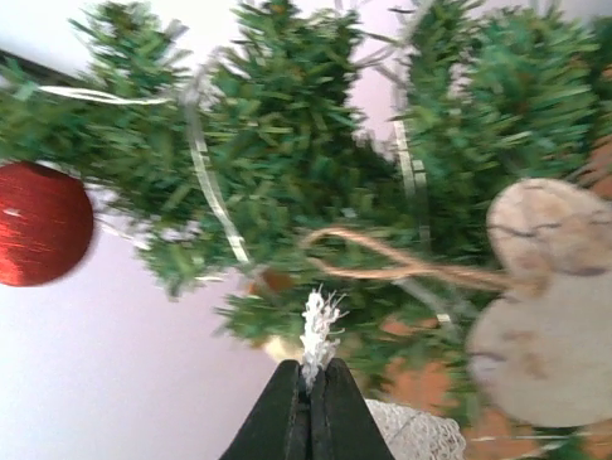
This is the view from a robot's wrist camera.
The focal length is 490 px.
depth reading for point (57, 293) ... 0.697 metres.
camera depth of point (215, 424) ... 0.711 metres.
point (234, 238) depth value ... 0.183 metres.
